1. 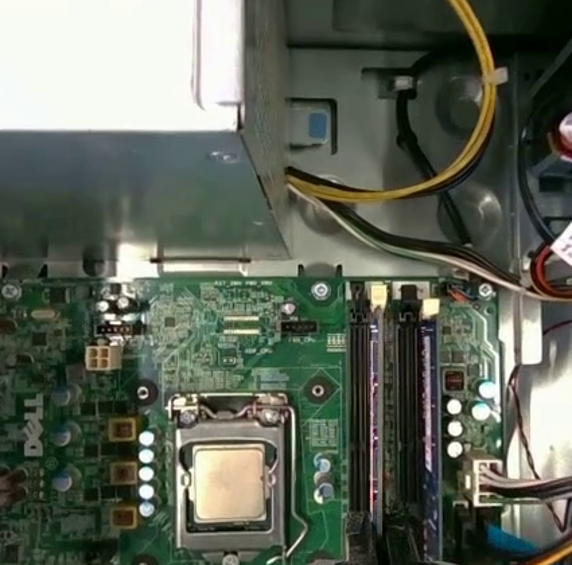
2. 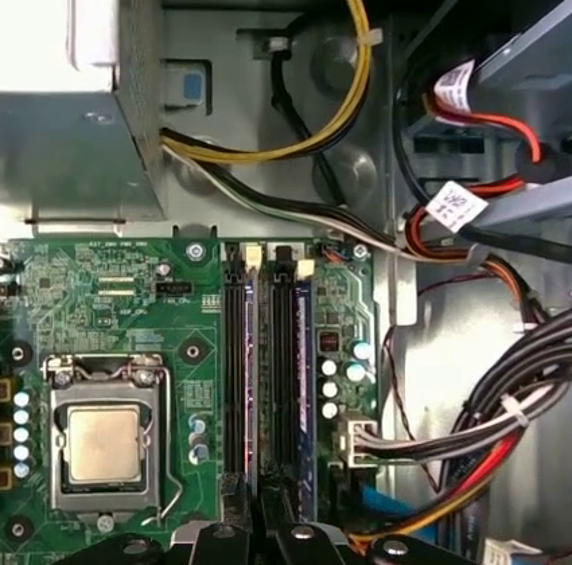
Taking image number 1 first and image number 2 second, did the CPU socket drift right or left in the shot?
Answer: Left
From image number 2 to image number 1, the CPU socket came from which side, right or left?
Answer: Left
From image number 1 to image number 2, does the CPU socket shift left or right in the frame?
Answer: Left
